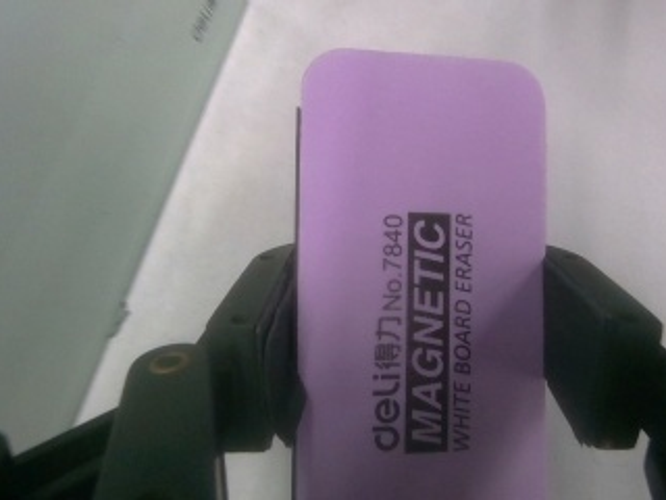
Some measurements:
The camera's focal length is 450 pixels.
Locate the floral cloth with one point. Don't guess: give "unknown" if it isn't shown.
unknown
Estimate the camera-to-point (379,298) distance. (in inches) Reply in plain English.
The estimated depth of point (379,298) from the camera is 3.1 in.
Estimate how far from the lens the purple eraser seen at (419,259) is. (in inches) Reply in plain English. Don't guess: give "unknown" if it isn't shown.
The camera sees the purple eraser seen at (419,259) at a depth of 3.1 in.
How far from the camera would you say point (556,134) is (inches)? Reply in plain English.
Along the camera's viewing axis, point (556,134) is 6.3 in out.
